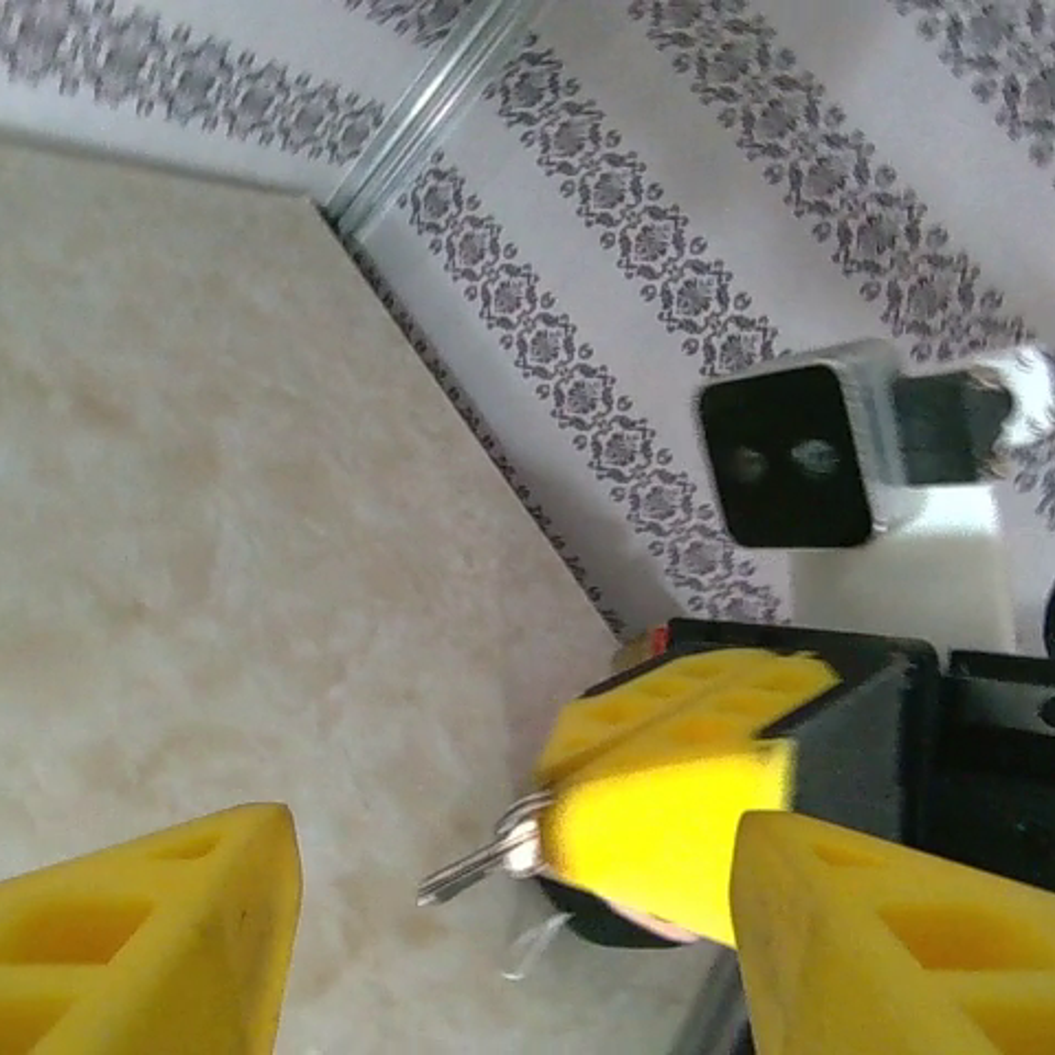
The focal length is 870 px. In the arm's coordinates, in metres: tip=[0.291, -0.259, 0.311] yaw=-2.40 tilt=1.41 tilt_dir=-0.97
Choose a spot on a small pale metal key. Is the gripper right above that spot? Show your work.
Small pale metal key: at (515, 851)
Where the gripper would land: below the picture
Error right in the picture ~ 0.027 m
Error up in the picture ~ 0.025 m
Picture right, in the arm's axes = (cos(yaw), sin(yaw)) = (cos(-2.40), sin(-2.40)) = (-0.737, -0.675)
Picture up, in the arm's axes = (-sin(yaw), cos(yaw)) = (0.675, -0.737)
Move = error right * picture right + error up * picture up = 0.027 * (-0.737, -0.675) + 0.025 * (0.675, -0.737) = (-0.003, -0.037) m
Goal = tip + move = (0.291, -0.259) + (-0.003, -0.037) = (0.288, -0.296) m
Length of the move = sqrt((-0.003)**2 + (-0.037)**2) = 0.037 m
Lined up (within 0.02 m)? 0.037 >= 0.02, so no
